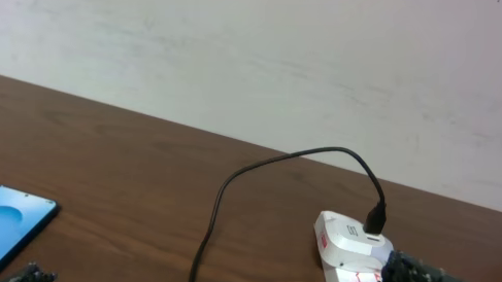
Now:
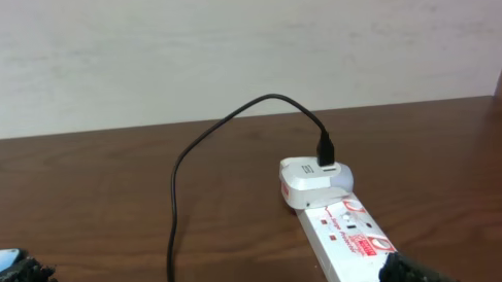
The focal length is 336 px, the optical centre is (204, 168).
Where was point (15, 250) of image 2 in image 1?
[52, 202]
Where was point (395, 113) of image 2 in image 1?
[439, 205]
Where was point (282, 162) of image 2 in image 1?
[324, 213]
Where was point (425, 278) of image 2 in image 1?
on the gripper
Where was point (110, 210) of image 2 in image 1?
[147, 197]
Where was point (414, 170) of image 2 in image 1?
[447, 268]
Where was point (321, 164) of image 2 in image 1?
[366, 230]
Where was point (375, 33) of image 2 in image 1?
[448, 122]
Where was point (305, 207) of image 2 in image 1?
[338, 266]
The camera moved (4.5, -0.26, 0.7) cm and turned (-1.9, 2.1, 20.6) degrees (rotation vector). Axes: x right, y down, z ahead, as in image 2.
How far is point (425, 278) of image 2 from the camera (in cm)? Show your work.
In image 1: it moves with the camera, so can't triangulate
Depth ≈ 7.6 cm
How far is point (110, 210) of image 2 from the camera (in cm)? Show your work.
In image 1: (147, 197)
Lens distortion: small
Corrected for the turn = (147, 197) rotated by (1.9, -2.1, -20.6) degrees = (147, 207)
Parallax in x = 147 - 110 = 37 px
Pixels from centre = 147 - 204 = -57 px
Depth = (focal length * move right - pixels from centre * move ahead) / parallax = (336 * 4.5 - (-57) * 0.7) / 37 = (1512 - (-39.9)) / 37 = 1551.9 / 37 = 41.9 cm
